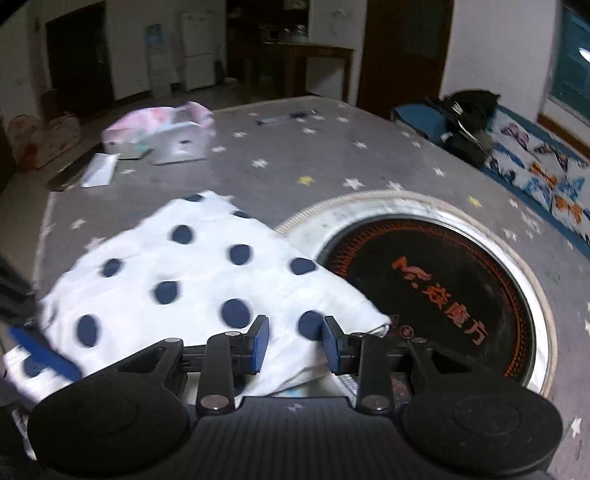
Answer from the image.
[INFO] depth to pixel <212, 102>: 295.7 cm
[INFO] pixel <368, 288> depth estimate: 22.5 cm
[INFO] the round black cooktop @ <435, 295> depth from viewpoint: 22.1 cm
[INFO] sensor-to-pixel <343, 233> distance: 26.9 cm
